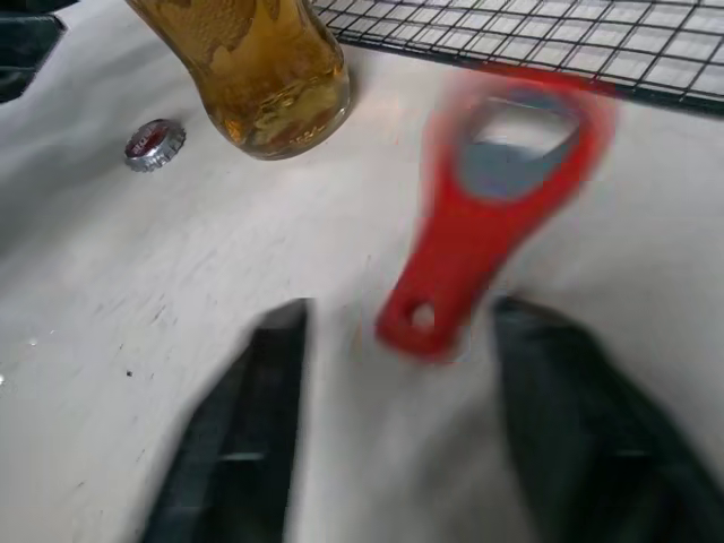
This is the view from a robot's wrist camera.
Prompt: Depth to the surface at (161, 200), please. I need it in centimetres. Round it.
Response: 19 cm

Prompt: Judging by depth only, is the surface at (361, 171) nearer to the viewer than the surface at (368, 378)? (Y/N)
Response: N

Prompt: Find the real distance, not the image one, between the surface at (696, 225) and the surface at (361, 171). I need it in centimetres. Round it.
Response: 10 cm

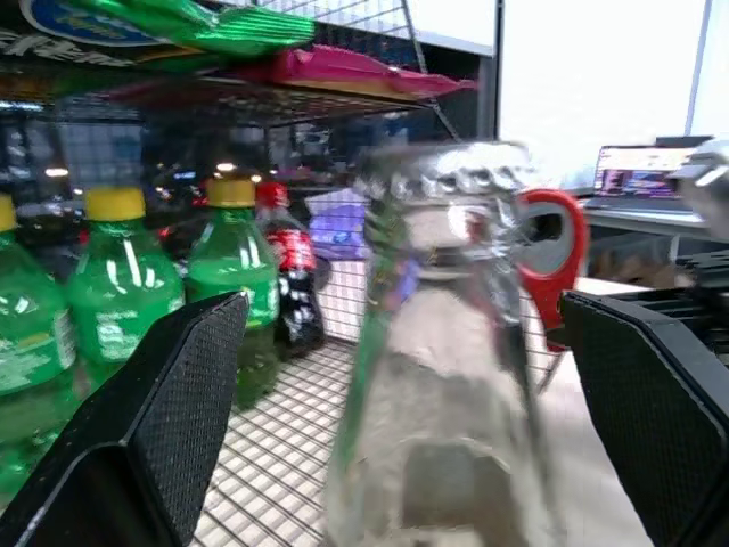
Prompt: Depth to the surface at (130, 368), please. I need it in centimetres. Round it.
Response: 7 cm

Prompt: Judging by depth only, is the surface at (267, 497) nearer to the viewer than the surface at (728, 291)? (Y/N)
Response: N

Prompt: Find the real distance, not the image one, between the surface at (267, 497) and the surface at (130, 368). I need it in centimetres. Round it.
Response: 19 cm

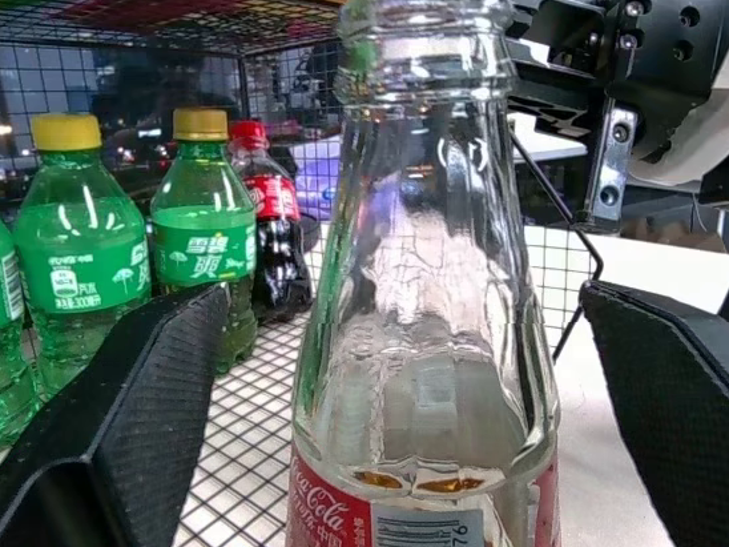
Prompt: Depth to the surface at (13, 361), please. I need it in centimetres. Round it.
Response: 25 cm

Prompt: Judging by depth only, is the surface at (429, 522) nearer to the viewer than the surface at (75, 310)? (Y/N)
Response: Y

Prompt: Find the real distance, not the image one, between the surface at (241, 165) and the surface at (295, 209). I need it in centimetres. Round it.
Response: 5 cm

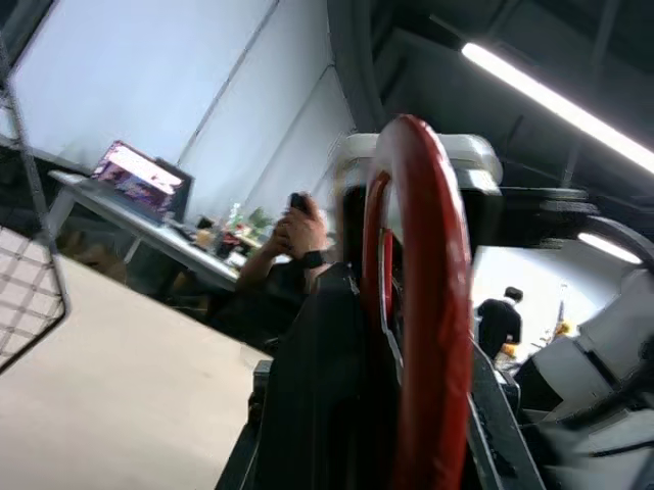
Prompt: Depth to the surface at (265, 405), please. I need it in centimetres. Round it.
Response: 6 cm

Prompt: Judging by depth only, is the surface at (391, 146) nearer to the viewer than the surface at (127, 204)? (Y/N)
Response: Y

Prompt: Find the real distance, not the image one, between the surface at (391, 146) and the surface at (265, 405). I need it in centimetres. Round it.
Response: 5 cm

